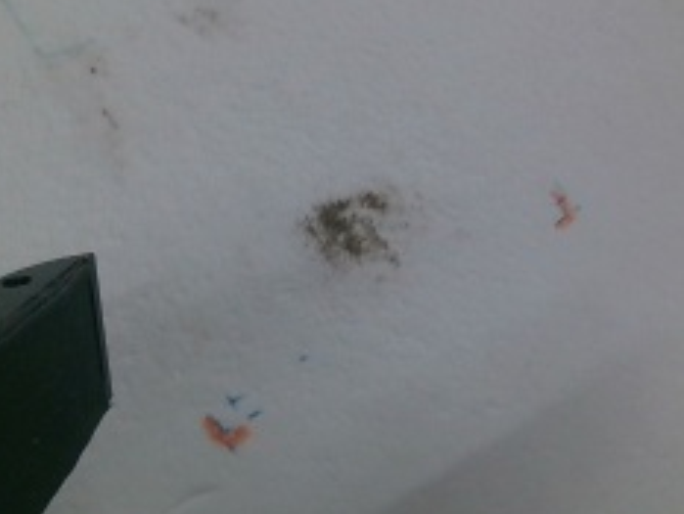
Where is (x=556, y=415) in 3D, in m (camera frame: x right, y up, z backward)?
(0.046, -0.034, -0.138)

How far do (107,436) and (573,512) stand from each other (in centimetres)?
9.4

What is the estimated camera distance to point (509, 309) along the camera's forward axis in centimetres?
14.7

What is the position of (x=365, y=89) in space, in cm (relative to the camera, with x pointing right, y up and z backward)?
(0.6, 4.5, -17.0)

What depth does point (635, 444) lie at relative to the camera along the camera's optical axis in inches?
5.42

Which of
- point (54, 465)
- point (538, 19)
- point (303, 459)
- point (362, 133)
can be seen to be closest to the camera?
point (54, 465)

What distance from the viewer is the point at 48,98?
15.3cm

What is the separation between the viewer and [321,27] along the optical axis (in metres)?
0.178

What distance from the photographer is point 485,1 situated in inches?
7.62

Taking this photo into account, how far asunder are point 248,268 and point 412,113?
63mm

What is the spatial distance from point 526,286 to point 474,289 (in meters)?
0.013

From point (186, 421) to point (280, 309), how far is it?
30mm

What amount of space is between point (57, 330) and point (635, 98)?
0.558 ft

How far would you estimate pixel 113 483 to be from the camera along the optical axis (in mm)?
119

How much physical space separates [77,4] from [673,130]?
169mm

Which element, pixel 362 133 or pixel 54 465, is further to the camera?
pixel 362 133

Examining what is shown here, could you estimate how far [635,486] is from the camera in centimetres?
13.4

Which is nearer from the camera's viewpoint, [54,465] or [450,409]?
[54,465]

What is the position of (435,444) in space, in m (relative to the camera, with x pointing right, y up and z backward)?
(0.019, -0.039, -0.131)

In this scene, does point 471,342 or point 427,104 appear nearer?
point 471,342

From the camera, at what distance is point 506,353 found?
0.468ft

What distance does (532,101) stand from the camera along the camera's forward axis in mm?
178

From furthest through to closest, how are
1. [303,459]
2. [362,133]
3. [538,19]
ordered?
[538,19] > [362,133] > [303,459]
